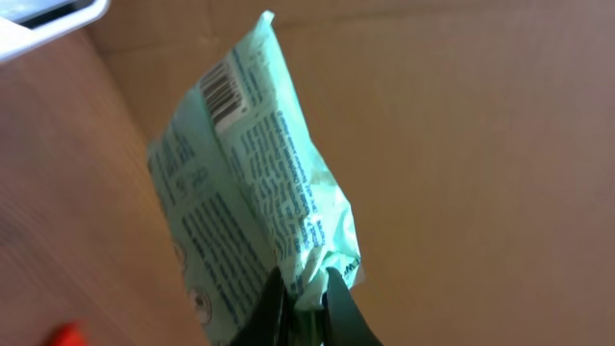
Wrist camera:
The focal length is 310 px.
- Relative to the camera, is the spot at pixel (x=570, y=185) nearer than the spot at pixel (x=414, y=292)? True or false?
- true
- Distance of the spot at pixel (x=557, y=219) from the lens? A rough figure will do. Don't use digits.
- thirty-four centimetres
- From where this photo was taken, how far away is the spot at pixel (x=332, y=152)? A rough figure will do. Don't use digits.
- thirty-four centimetres
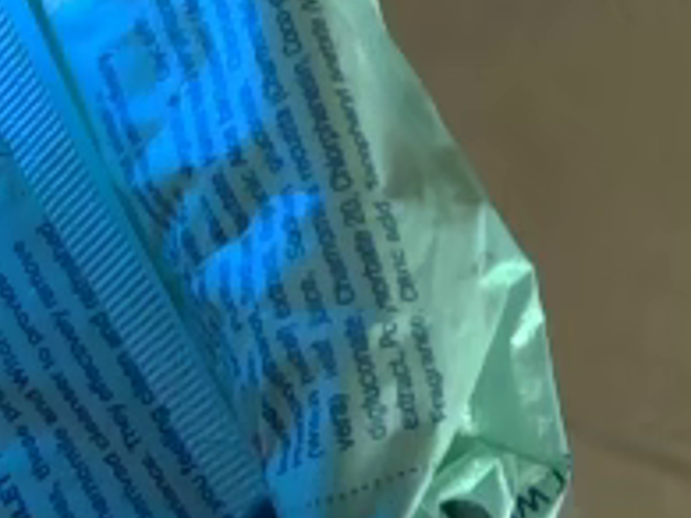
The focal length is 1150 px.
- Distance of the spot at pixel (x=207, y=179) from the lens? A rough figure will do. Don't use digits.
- ten centimetres
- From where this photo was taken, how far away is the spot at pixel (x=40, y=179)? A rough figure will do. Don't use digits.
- eleven centimetres
